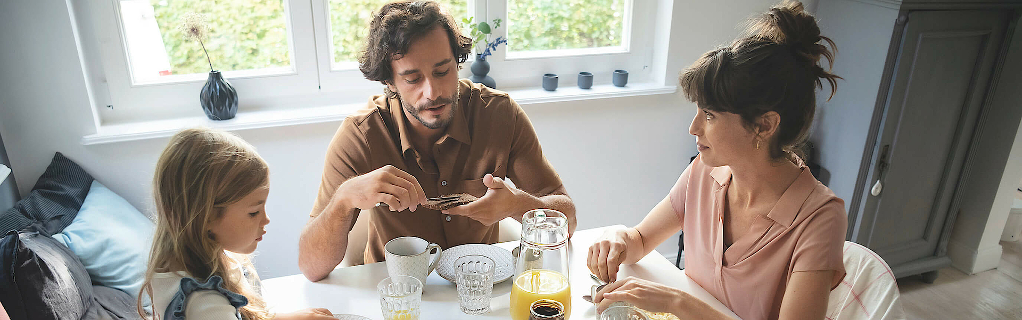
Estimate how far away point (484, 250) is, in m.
1.330
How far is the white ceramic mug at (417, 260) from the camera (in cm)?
118.6
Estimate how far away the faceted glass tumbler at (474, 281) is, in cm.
114.2
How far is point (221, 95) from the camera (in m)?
2.082
